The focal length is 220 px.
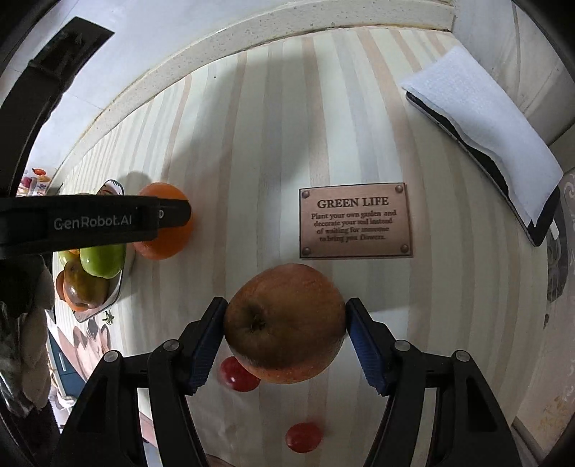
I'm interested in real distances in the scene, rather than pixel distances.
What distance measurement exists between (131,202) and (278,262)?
0.10 metres

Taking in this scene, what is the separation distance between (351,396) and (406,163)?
16.3 centimetres

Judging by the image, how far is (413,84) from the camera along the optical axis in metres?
0.11

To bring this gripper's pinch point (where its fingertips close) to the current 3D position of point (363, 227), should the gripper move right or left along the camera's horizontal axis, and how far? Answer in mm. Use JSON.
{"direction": "right", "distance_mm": 47}

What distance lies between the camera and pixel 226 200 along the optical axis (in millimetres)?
169

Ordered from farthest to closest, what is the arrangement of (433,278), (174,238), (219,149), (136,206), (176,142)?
(176,142), (219,149), (174,238), (433,278), (136,206)

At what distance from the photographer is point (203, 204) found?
176mm

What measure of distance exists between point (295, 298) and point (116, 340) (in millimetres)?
290

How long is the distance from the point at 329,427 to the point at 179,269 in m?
0.18

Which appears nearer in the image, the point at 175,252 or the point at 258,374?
the point at 258,374

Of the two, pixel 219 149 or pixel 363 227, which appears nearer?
pixel 363 227

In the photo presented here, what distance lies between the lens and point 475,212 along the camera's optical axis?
10.7 cm

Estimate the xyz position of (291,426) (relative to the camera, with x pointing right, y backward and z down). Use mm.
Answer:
(4, -131, 144)

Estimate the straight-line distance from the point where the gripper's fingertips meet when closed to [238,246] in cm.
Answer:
5.9

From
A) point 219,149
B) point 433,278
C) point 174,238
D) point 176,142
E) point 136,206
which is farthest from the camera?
point 176,142

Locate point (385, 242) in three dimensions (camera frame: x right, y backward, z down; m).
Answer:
(0.061, -0.128, -0.001)

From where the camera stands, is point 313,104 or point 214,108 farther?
point 214,108

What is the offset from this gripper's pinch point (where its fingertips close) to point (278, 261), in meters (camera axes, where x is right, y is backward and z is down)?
(-0.006, -0.020, -0.025)

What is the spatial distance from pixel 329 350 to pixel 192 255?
137 mm

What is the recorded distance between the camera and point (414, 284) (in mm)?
119

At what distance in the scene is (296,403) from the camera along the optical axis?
0.439 ft

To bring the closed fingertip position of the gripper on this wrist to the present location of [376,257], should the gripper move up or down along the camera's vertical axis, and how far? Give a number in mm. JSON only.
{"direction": "up", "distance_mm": 29}

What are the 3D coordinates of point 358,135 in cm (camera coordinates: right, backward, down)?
(5.2, -13.9, -7.8)

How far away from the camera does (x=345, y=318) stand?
9.9 centimetres

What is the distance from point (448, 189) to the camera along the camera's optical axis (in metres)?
0.12

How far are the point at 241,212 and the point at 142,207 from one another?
89 mm

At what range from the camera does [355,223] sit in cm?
13.5
